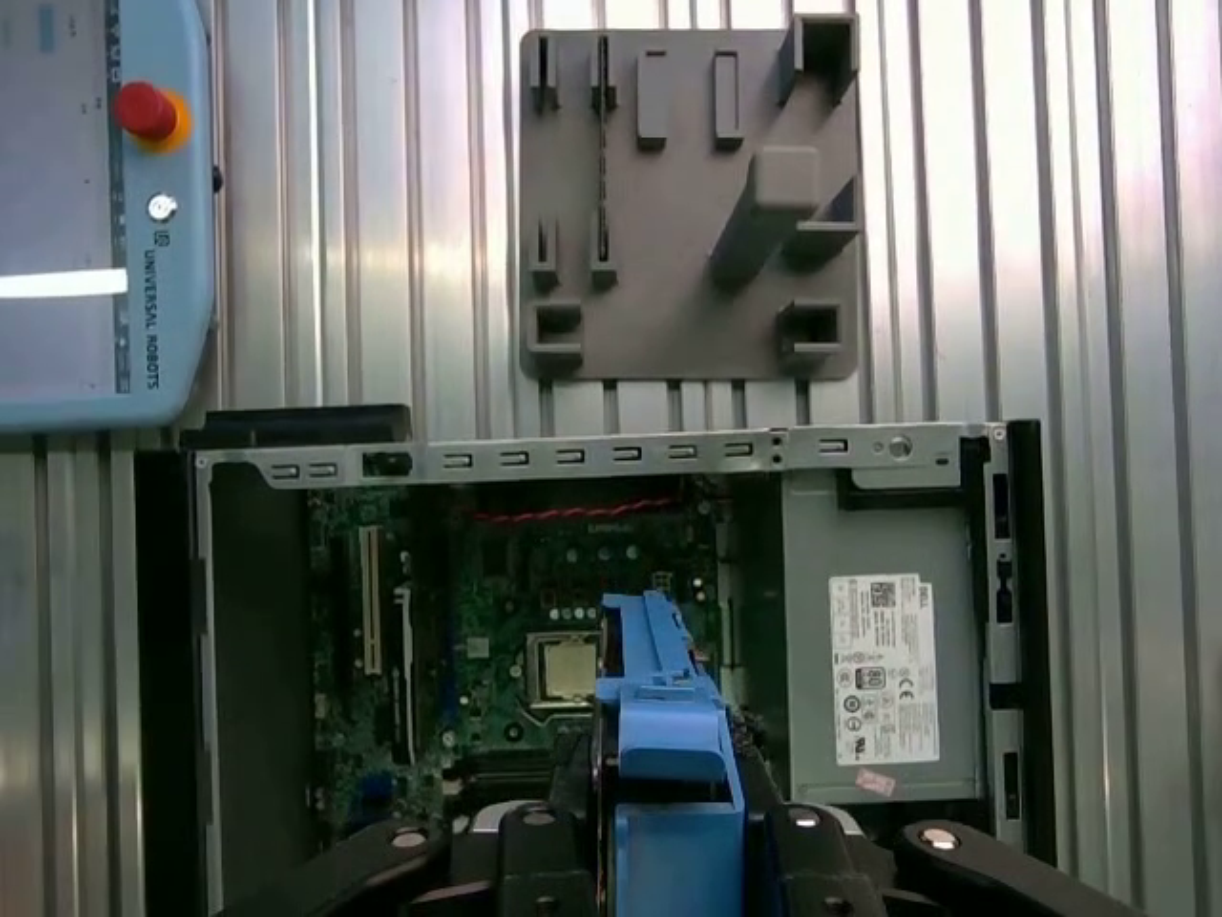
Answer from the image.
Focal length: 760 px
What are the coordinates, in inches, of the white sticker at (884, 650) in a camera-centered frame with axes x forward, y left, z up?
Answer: 12.2, -4.5, -2.9
